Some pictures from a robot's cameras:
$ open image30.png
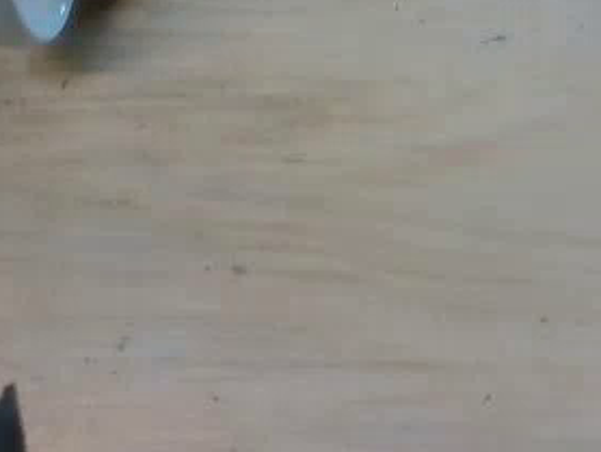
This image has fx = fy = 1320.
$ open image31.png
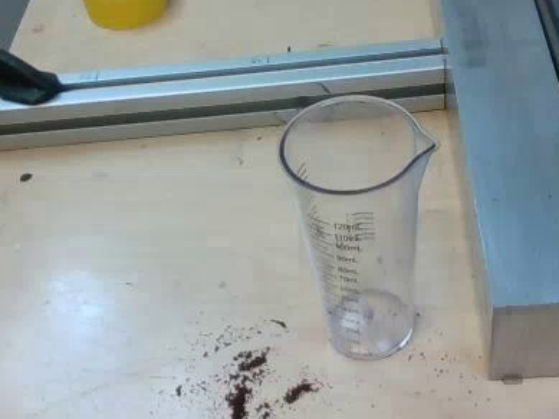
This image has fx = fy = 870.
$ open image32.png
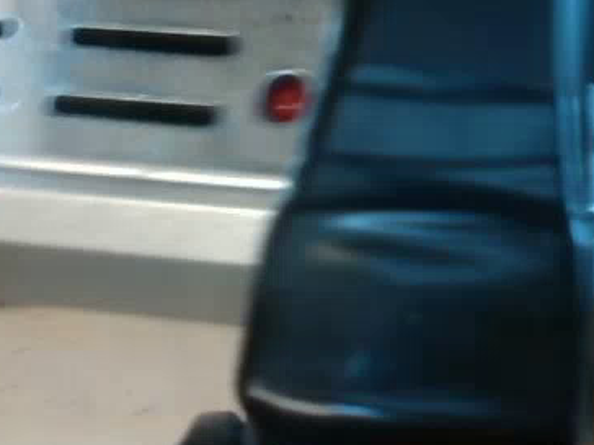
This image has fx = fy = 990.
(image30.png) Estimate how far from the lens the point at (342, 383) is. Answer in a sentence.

The camera sees the point at (342, 383) at a depth of 30.0 cm.

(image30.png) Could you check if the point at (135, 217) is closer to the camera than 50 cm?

yes

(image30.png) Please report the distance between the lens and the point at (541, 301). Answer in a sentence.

The point at (541, 301) has a depth from the camera of 30.5 cm.

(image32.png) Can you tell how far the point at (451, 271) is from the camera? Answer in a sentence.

The camera's distance to the point at (451, 271) comes out to 8.7 cm.

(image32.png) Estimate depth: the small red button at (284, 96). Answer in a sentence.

The small red button at (284, 96) is at a depth of 20.0 cm.

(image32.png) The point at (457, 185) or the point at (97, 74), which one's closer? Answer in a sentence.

Between the point at (97, 74) and the point at (457, 185), the one that comes first in depth is the point at (457, 185).

